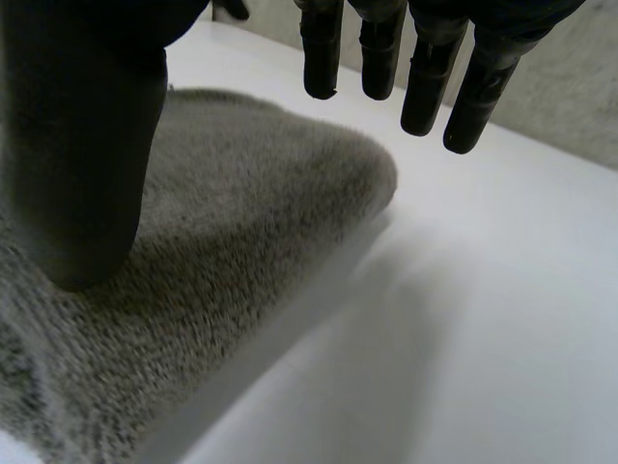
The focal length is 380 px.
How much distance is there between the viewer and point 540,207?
37.0 cm

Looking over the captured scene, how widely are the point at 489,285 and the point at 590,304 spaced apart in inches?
2.91

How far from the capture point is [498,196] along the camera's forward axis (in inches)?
14.50

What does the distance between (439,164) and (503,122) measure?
25.0 centimetres

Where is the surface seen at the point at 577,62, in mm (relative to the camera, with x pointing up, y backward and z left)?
(216, -489, -354)

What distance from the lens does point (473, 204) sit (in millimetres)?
344

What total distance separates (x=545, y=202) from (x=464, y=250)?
15.8cm

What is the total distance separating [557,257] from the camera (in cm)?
30.4

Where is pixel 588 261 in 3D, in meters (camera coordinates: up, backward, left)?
(-0.027, -0.306, -0.230)

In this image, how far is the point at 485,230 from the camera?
0.315 m

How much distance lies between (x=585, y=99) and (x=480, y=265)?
381 mm

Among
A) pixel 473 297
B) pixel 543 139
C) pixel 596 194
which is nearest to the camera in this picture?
pixel 473 297

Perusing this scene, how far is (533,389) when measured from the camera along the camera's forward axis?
0.209 metres

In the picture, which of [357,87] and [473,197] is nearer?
[473,197]

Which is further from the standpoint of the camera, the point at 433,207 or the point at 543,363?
the point at 433,207

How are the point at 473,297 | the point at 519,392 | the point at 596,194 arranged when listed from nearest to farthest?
the point at 519,392 → the point at 473,297 → the point at 596,194

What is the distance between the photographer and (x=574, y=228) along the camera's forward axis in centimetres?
34.7

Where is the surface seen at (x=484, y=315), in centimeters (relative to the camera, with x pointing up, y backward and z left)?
(-5.6, -24.3, -11.4)

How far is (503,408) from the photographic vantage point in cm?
19.7

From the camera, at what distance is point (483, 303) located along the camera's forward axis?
25.0cm

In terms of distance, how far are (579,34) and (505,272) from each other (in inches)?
15.68

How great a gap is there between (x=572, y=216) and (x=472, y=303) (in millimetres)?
201

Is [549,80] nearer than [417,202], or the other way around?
[417,202]
